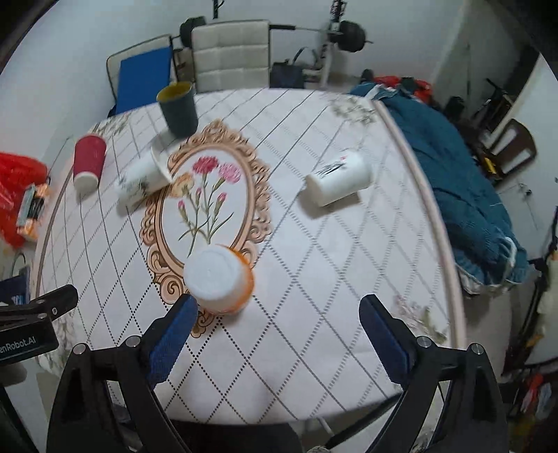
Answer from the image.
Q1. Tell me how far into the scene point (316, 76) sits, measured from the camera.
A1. Approx. 1619 millimeters.

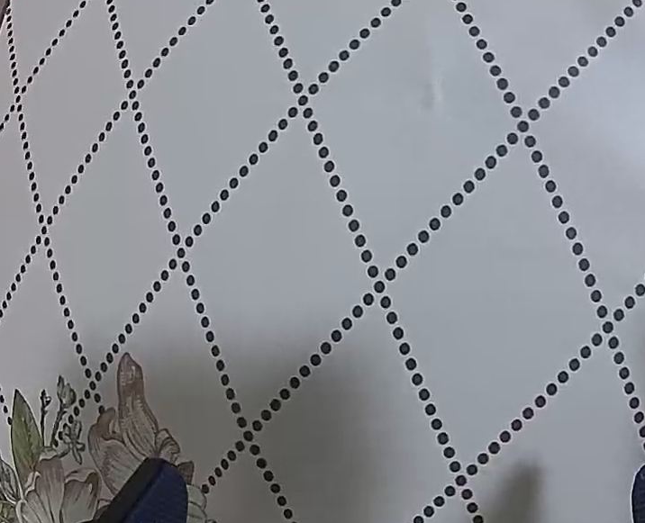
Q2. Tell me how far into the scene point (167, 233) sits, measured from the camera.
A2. Approx. 184 millimeters.

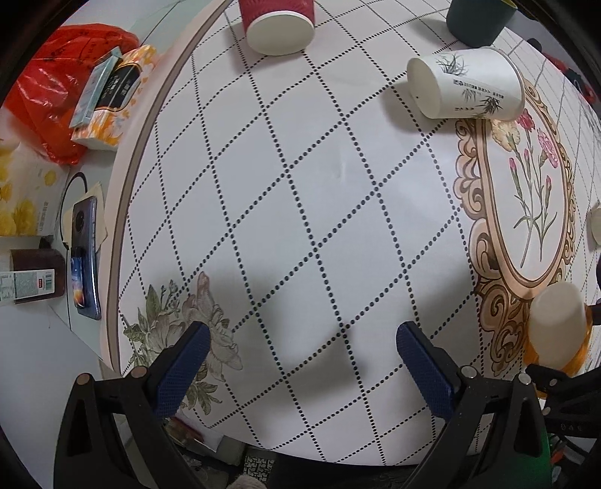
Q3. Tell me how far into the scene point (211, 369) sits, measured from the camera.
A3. Approx. 181 millimeters.

